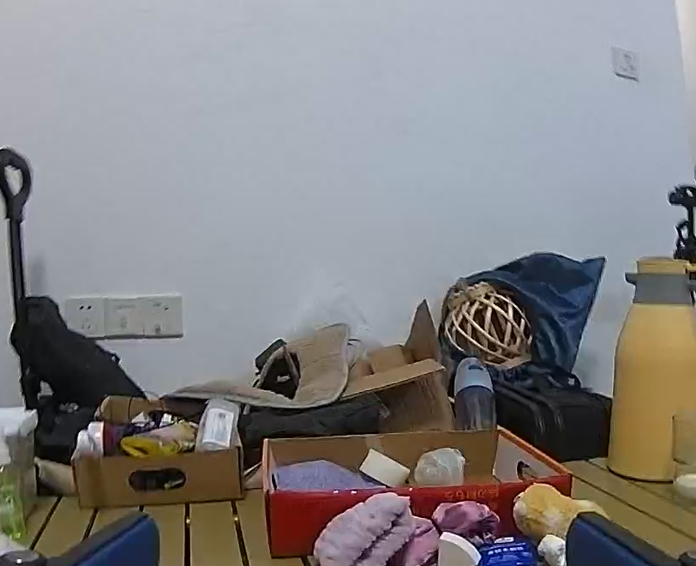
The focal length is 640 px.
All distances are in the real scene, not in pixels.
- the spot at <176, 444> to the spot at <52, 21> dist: 1.06 meters
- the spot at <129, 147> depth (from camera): 1.33 meters
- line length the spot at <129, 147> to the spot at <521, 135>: 0.94 meters
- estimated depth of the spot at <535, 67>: 1.56 meters
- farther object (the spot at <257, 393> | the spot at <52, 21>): the spot at <52, 21>
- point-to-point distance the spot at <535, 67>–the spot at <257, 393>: 1.12 meters
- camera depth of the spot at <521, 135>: 1.55 meters
